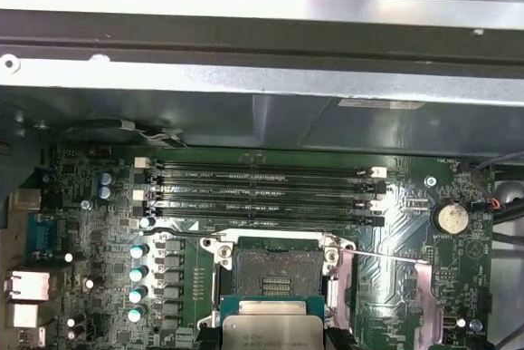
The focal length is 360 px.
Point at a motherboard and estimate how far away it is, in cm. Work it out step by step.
Location: (153, 233)
Endpoints: (55, 270), (489, 279)
Span in the image = sqrt((489 - 55)**2 + (279 - 270)**2) = 434 px
Physical span ~ 28.4 cm
Depth = focal length * physical span / span in the image = 360 * 28.4 / 434 = 23.6 cm
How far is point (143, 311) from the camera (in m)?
0.24
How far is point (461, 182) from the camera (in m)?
0.24
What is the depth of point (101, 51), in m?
0.09
